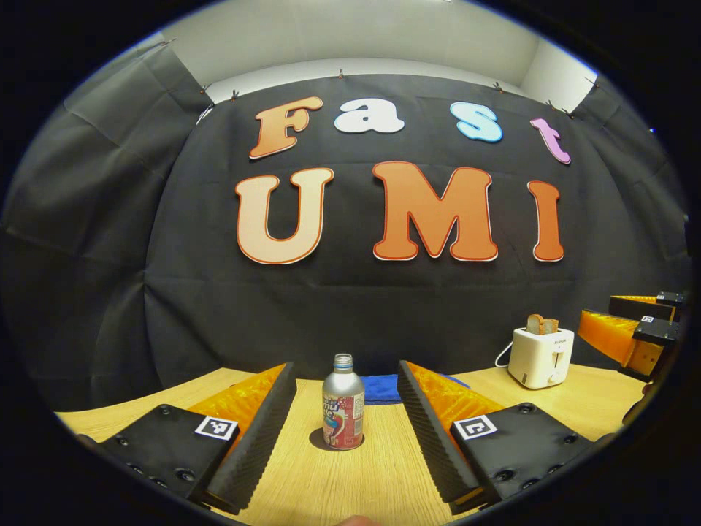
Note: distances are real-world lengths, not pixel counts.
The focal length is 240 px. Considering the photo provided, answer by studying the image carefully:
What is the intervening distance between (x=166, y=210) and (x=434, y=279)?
36.79 inches

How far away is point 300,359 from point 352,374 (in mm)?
359

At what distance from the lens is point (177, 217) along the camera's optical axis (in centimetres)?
63.7

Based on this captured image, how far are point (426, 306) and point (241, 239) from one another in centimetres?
56.0

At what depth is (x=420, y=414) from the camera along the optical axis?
0.286 ft

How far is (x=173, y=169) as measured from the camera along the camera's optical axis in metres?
0.674

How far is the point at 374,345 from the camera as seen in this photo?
59.3cm

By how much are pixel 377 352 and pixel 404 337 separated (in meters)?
0.086

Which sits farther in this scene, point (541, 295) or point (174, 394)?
point (541, 295)

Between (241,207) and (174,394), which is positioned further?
(241,207)

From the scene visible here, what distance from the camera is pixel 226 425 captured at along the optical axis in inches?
2.35

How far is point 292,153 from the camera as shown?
2.167 ft

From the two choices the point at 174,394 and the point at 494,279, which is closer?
the point at 174,394

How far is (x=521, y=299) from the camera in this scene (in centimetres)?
54.0

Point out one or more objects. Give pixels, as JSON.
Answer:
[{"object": "desk", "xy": [371, 475]}]

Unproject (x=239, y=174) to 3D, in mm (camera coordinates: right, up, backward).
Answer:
(-372, 343, -671)

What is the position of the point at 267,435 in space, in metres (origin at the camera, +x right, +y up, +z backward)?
(-0.037, -0.090, -0.073)

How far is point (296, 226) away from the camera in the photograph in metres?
0.617
